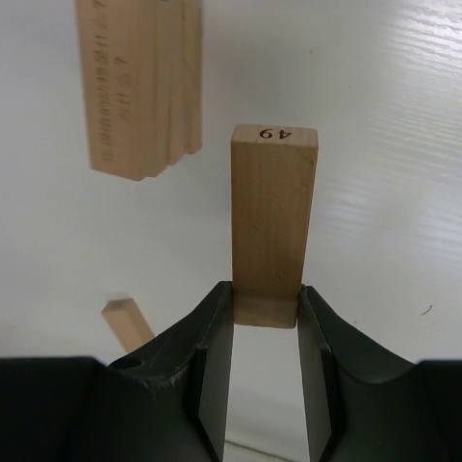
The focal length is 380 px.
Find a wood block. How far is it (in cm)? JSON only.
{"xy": [273, 158], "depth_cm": 10.8}
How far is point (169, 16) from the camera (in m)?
0.159
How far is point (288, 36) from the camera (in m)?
0.192
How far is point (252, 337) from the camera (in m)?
0.309
